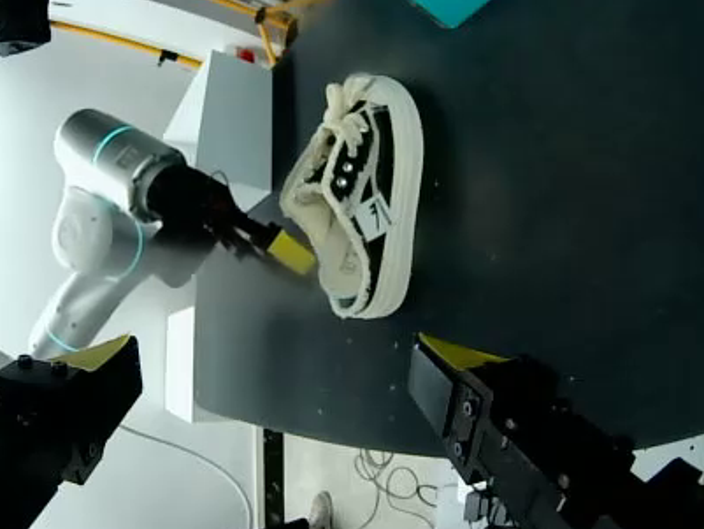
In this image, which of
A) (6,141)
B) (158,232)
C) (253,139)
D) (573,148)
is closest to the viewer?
(573,148)

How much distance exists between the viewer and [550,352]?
0.24m

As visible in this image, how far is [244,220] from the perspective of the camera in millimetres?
347

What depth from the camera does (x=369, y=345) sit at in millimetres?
389

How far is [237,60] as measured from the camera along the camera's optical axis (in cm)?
63.2

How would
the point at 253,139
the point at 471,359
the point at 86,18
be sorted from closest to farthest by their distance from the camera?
the point at 471,359 → the point at 253,139 → the point at 86,18

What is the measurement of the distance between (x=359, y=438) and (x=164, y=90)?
2103 mm

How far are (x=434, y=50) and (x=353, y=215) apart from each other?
0.21m

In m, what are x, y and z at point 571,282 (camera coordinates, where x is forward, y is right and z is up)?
(0.237, 0.162, -0.018)

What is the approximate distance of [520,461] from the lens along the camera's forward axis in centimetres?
5.6

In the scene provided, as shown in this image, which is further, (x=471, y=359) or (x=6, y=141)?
(x=6, y=141)

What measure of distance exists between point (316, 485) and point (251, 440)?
1.396 feet

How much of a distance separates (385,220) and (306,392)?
0.25m

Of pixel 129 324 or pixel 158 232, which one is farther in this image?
pixel 129 324

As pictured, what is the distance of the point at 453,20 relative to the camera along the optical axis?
0.32 metres

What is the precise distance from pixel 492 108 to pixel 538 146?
62 millimetres

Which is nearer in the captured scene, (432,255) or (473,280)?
(473,280)

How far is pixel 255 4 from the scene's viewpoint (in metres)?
2.00

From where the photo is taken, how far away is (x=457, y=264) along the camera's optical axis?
1.046 feet

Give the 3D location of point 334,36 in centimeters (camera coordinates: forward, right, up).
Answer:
(51.5, -1.5, 36.2)

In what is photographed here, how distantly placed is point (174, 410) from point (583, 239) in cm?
156.1

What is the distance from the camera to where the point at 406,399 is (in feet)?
1.11

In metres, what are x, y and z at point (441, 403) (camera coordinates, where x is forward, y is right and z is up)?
(0.093, 0.025, -0.037)
